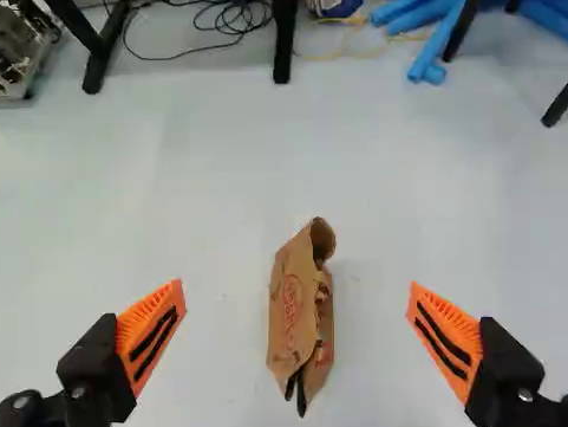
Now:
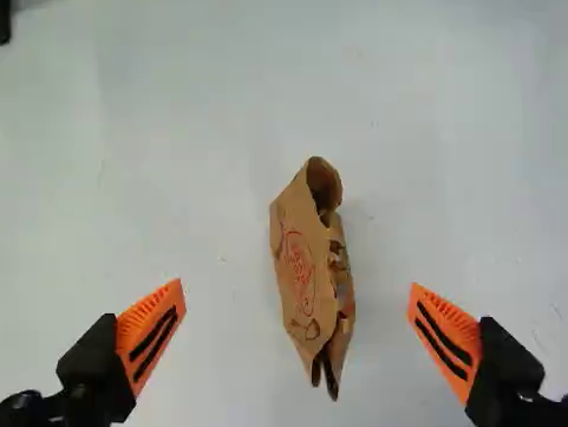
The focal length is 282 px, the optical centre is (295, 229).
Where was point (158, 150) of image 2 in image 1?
[193, 195]
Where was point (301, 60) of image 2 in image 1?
[320, 150]
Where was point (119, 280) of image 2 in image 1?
[127, 298]
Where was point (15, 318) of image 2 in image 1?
[20, 316]
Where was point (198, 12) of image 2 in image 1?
[250, 104]
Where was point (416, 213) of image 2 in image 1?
[396, 283]
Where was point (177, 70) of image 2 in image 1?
[224, 140]
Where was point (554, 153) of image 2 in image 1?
[514, 252]
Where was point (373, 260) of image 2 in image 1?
[355, 318]
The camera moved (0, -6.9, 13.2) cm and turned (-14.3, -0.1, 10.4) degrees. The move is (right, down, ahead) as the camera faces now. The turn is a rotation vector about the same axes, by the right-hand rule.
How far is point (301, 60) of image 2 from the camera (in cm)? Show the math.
Match in image 1: (320, 150)
Lens distortion: small
With the camera's turn undone = (320, 150) rotated by (14.3, 0.1, -10.4) degrees = (300, 63)
Parallax in y = 63 − 60 = 3 px, too small to triangulate
Depth by eye ≈ 80.2 cm
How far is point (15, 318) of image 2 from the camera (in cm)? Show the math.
Match in image 1: (20, 316)
Lens distortion: too large to triangulate
Depth by eye ≈ 90.3 cm
